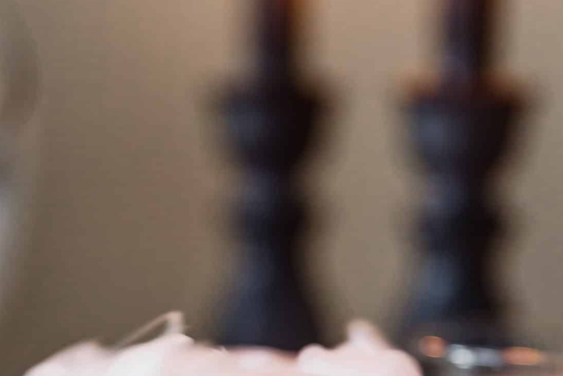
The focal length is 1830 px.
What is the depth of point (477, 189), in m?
0.637
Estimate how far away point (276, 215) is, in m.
0.655
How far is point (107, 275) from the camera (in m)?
0.773
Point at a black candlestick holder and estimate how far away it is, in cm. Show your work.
Location: (460, 211)
Edge pixels: (453, 340), (465, 80)
Size in the image = sqrt((465 - 453)^2 + (340 - 80)^2) = 260 px
Actual size: about 9.0 cm
Distance from the camera = focal length * actual size / size in the image = 1830 * 9.0 / 260 = 63.3 cm
